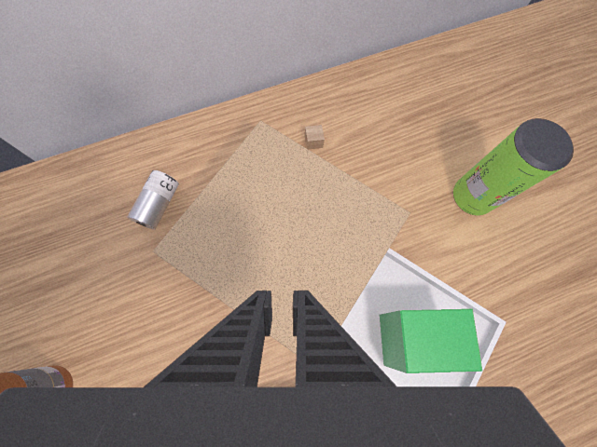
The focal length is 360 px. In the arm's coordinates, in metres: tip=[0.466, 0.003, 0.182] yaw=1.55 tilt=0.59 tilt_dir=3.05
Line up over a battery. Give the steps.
Battery: pixel (153, 199)
Where the gripper would land: (285, 318)
Error right in the image ≈ -0.147 m
Error up in the image ≈ 0.132 m
Image right, in the arm's axes = (cos(yaw), sin(yaw)) = (cos(1.55), sin(1.55)) = (0.021, 1.000)
Image up, in the arm's axes = (-sin(yaw), cos(yaw)) = (-1.000, 0.021)
Move = error right · image right + error up · image up = -0.147 · (0.021, 1.000) + 0.132 · (-1.000, 0.021) = (-0.135, -0.144) m
Target = tip + move = (0.466, 0.003) + (-0.135, -0.144) = (0.331, -0.141) m
Length of the move = √((-0.135)² + (-0.144)²) = 0.197 m
Lined up already (within 0.02 m)? 0.197 ≥ 0.02, so no
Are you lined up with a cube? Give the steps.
Cube: pixel (314, 137)
Where the gripper would land: (285, 318)
Error right in the image ≈ 0.036 m
Error up in the image ≈ 0.218 m
Image right, in the arm's axes = (cos(yaw), sin(yaw)) = (cos(1.55), sin(1.55)) = (0.021, 1.000)
Image up, in the arm's axes = (-sin(yaw), cos(yaw)) = (-1.000, 0.021)
Move = error right · image right + error up · image up = 0.036 · (0.021, 1.000) + 0.218 · (-1.000, 0.021) = (-0.217, 0.041) m
Target = tip + move = (0.466, 0.003) + (-0.217, 0.041) = (0.249, 0.044) m
Length of the move = √((-0.217)² + 0.041²) = 0.221 m
Lined up (within 0.02 m)? 0.221 ≥ 0.02, so no
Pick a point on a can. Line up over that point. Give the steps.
Can: pixel (514, 166)
Where the gripper would land: (285, 318)
Error right in the image ≈ 0.211 m
Error up in the image ≈ 0.133 m
Image right, in the arm's axes = (cos(yaw), sin(yaw)) = (cos(1.55), sin(1.55)) = (0.021, 1.000)
Image up, in the arm's axes = (-sin(yaw), cos(yaw)) = (-1.000, 0.021)
Move = error right · image right + error up · image up = 0.211 · (0.021, 1.000) + 0.133 · (-1.000, 0.021) = (-0.129, 0.214) m
Target = tip + move = (0.466, 0.003) + (-0.129, 0.214) = (0.337, 0.217) m
Length of the move = √((-0.129)² + 0.214²) = 0.250 m
Lined up already (within 0.02 m)? 0.250 ≥ 0.02, so no
